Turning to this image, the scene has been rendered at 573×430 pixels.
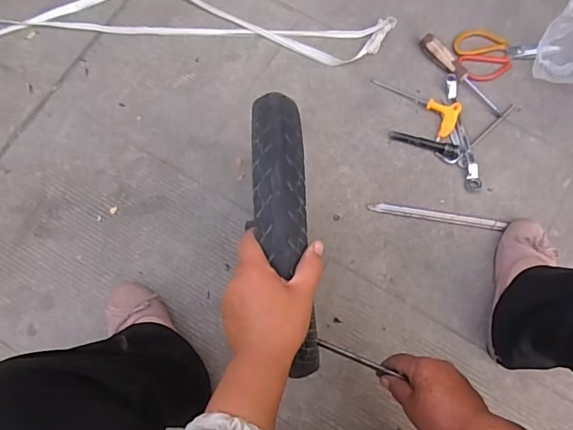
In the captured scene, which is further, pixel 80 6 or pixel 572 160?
pixel 80 6

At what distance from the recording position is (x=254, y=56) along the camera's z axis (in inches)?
36.30

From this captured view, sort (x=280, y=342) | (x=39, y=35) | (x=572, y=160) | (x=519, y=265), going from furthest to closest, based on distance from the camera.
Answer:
1. (x=39, y=35)
2. (x=572, y=160)
3. (x=519, y=265)
4. (x=280, y=342)

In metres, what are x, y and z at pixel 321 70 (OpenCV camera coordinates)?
(0.067, -0.274, 0.905)

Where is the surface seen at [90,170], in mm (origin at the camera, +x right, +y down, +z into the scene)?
(-350, -78, 839)

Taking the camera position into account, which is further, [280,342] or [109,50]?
[109,50]

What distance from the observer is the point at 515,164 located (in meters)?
0.847

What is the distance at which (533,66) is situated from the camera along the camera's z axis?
2.917 ft

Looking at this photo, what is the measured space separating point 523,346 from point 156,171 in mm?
658

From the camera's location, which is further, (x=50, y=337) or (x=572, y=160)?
(x=572, y=160)

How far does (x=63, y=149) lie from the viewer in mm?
851

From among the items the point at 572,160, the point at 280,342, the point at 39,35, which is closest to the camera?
the point at 280,342

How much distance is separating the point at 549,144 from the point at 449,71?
0.748 feet

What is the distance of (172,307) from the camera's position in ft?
2.470

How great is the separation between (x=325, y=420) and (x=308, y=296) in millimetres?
381

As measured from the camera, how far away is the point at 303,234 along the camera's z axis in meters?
0.436

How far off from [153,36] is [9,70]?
0.282 m

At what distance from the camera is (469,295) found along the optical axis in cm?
76.6

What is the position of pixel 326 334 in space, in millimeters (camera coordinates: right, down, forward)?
(66, 197, 741)

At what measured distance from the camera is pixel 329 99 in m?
0.889

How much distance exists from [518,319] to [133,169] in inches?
26.65

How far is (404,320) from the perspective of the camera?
75.0 cm

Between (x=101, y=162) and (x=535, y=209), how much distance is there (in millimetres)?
780
